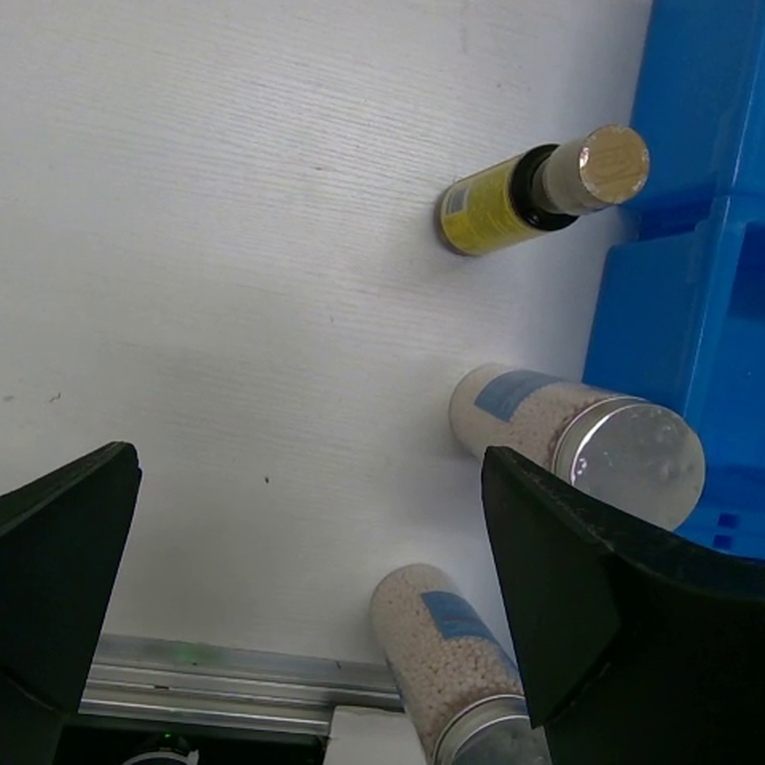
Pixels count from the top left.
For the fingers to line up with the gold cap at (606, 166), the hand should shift 10.4 cm right.
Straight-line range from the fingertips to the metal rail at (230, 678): 30.8 cm.
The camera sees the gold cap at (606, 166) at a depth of 22.3 cm.
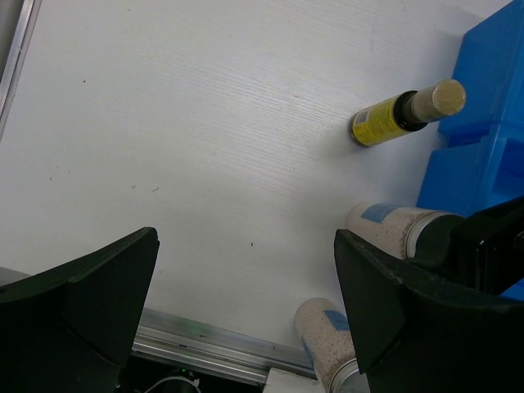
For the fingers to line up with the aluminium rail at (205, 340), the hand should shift 5.7 cm left.
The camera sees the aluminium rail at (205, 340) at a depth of 40.1 cm.
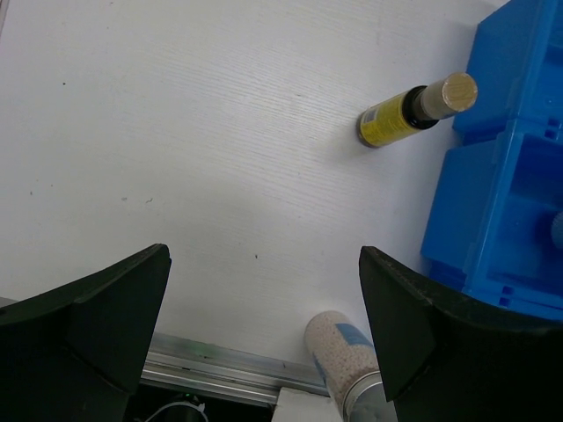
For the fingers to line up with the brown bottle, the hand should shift 11.9 cm right.
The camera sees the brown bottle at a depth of 28.2 cm.
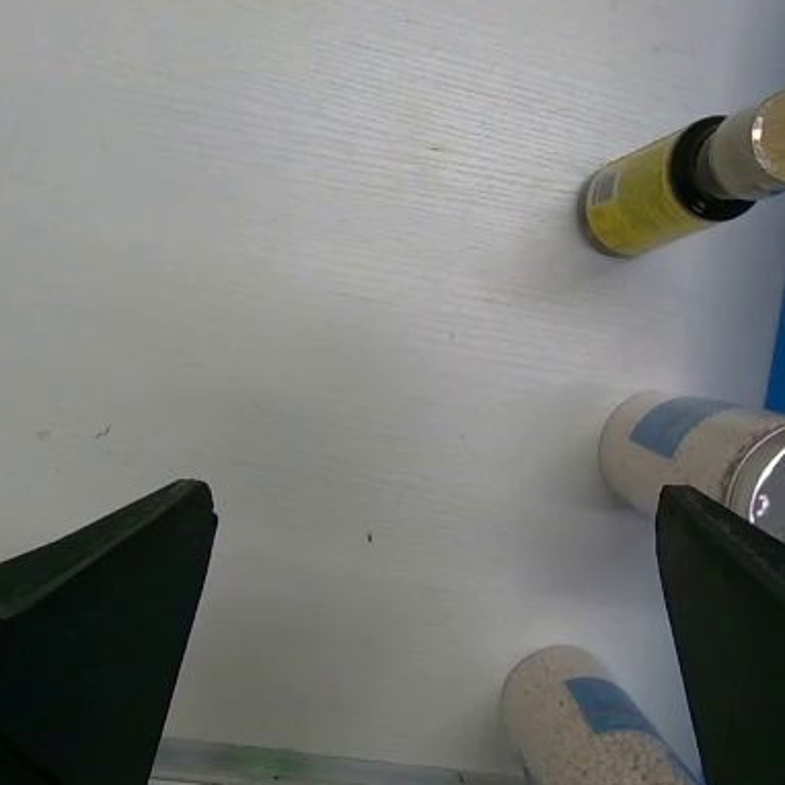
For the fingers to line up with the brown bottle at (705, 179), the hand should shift 8.8 cm right.
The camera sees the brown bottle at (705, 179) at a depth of 27.3 cm.
